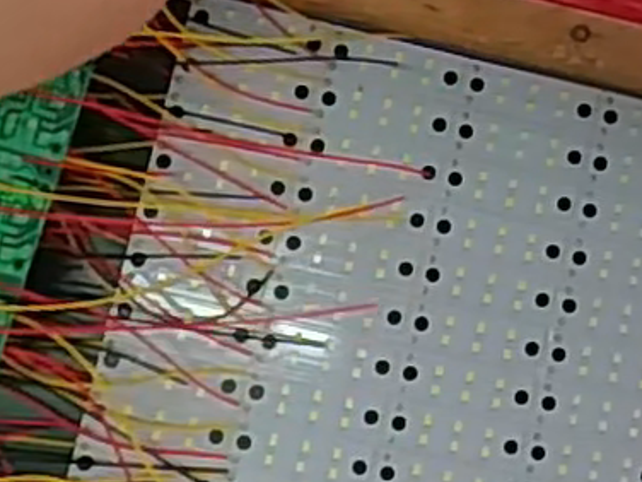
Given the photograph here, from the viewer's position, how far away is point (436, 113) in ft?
1.17

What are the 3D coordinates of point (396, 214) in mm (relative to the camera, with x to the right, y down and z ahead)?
(25, -9, 356)

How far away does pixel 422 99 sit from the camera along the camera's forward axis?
1.166ft

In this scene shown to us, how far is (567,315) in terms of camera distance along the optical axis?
0.35 meters

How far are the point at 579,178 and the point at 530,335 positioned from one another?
0.05m

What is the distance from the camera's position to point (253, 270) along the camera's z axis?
0.36 m

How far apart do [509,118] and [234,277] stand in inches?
4.01

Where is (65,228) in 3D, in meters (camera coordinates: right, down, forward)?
(-0.078, -0.005, 0.358)

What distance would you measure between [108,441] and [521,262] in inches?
5.54

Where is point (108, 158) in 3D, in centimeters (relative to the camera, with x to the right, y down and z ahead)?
(-6.6, -2.7, 35.9)

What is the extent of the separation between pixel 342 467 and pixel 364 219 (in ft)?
0.26

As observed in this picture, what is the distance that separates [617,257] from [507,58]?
7.5 centimetres

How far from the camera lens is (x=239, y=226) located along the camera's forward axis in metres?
0.36

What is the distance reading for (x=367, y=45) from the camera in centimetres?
35.5

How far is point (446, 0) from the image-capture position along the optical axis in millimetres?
340

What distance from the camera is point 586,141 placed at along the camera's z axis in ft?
1.16

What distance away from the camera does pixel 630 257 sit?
352mm

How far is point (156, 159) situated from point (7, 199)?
1.85 inches
